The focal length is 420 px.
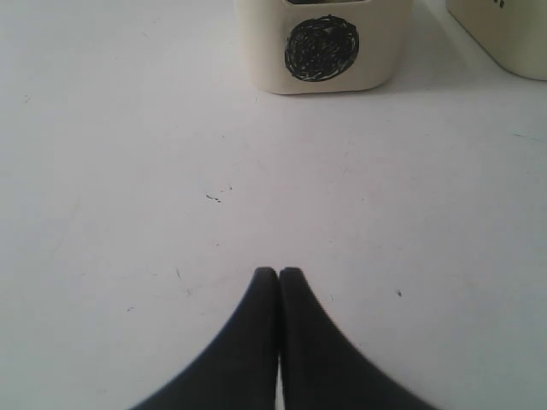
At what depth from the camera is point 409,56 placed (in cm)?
47.8

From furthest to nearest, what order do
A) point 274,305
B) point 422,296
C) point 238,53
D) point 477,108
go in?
point 238,53 > point 477,108 > point 422,296 > point 274,305

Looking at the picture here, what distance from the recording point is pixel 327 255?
280 mm

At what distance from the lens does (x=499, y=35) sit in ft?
1.419

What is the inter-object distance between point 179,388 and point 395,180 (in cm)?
29.1

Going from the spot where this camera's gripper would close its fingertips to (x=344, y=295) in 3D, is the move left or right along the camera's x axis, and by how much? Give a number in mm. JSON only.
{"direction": "right", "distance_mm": 42}

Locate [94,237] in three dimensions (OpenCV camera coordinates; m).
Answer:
(-0.125, 0.036, 0.299)

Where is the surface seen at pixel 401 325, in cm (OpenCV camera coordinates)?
(7.4, 7.9, 24.1)

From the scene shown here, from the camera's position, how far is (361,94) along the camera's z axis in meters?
0.426

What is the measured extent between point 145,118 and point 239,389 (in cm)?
37.8

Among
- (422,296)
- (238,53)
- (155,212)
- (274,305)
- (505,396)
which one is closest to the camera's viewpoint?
(274,305)

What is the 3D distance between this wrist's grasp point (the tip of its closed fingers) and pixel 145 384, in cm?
14.3

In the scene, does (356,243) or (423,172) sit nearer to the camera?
(356,243)

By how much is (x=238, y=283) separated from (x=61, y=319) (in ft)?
0.348

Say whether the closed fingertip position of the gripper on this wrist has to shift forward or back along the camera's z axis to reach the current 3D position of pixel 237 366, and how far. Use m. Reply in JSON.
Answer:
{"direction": "back", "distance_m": 0.049}

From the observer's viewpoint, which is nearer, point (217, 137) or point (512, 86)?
point (217, 137)

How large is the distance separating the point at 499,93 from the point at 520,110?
0.103 feet

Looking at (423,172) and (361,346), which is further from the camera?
(423,172)

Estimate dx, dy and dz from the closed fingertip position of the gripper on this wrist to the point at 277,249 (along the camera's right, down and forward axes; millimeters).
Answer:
(2, 11, 165)

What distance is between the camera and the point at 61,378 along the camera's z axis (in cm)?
22.6

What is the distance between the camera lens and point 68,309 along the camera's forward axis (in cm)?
25.7

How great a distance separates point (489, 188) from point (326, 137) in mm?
135

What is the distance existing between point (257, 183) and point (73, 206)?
0.142 meters

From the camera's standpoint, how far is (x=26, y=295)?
265 millimetres

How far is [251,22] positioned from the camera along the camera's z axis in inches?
14.70

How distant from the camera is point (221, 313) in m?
0.250

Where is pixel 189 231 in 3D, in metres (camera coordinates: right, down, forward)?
(-0.059, 0.032, 0.300)
